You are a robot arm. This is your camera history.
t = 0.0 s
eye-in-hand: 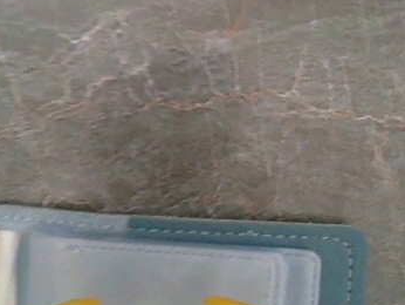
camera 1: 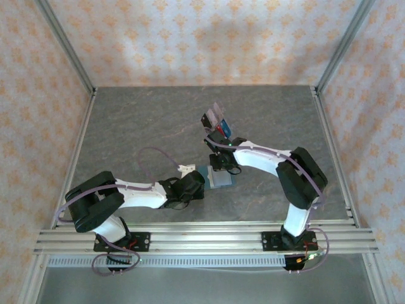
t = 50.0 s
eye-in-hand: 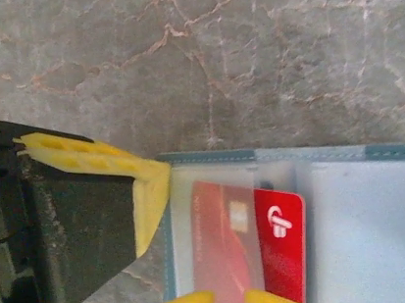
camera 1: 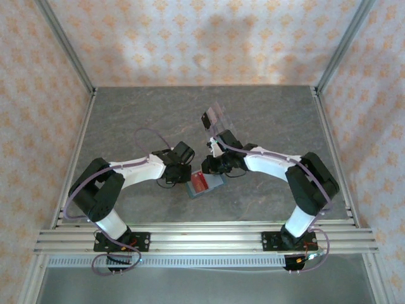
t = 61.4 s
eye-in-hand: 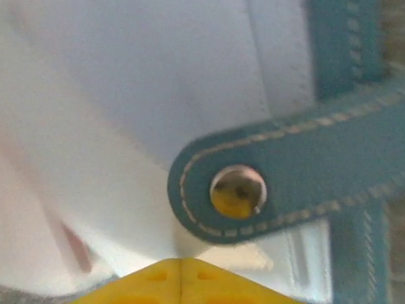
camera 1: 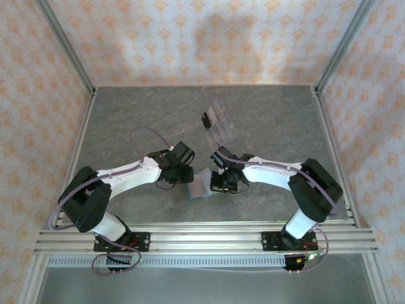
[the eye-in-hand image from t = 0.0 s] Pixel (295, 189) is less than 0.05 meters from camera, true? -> no
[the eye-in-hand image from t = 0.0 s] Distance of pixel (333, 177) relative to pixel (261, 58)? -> About 0.035 meters.
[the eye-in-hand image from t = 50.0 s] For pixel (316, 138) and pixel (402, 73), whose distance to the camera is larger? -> I think pixel (316, 138).
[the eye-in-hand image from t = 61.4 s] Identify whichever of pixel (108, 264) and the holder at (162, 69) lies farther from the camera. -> Pixel (108, 264) is the farther one.
